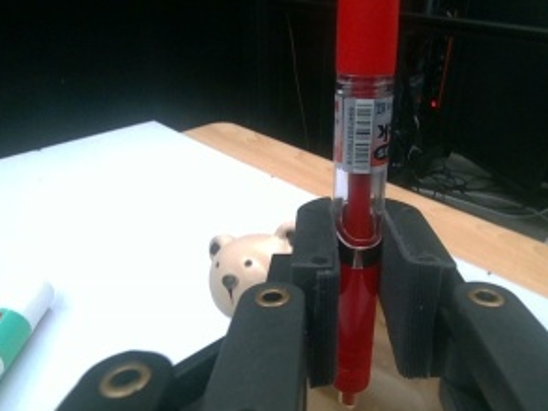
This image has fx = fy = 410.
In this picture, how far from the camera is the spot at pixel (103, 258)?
Depth: 271 mm.
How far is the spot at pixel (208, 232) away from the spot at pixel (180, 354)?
roughly 107 mm
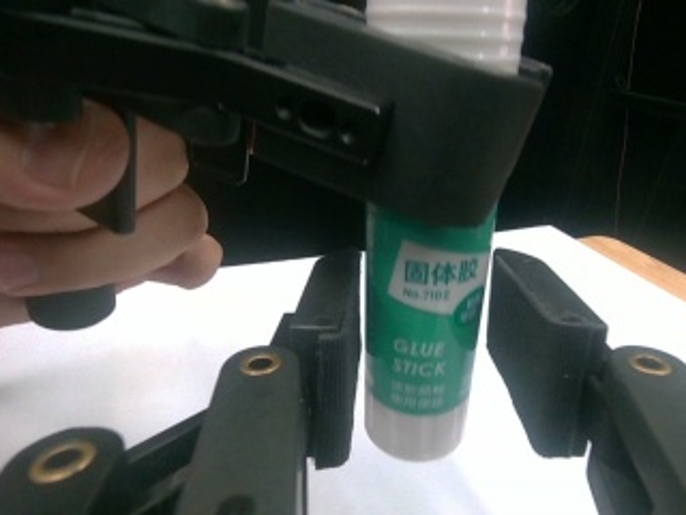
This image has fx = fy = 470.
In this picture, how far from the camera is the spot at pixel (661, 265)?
Depth: 486 mm.
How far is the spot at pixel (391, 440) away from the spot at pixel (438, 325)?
roughly 31 mm
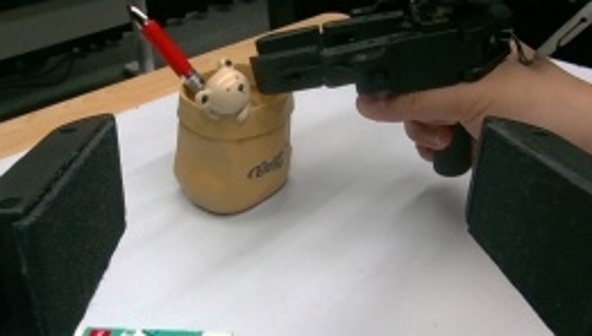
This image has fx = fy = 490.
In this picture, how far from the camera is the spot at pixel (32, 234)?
Depth: 70 mm.
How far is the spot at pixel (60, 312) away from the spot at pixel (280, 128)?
roughly 253 mm
